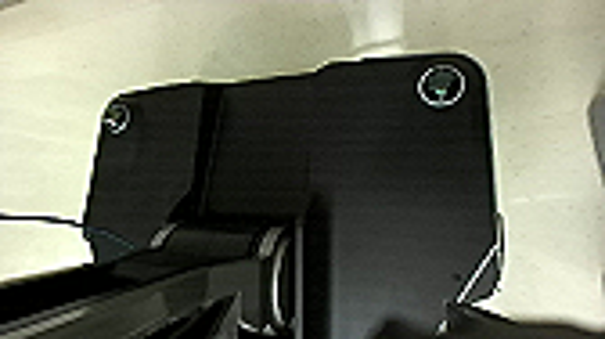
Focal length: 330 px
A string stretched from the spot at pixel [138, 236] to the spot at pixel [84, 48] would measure 82.5 cm.
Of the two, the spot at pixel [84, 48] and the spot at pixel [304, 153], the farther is the spot at pixel [84, 48].
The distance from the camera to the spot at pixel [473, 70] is 40.7 cm.
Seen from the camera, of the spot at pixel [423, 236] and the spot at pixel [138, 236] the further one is the spot at pixel [138, 236].
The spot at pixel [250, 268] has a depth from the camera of 33.6 cm.
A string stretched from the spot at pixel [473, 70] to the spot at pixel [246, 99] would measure 34.9 cm.
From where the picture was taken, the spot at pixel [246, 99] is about 56.7 cm away.
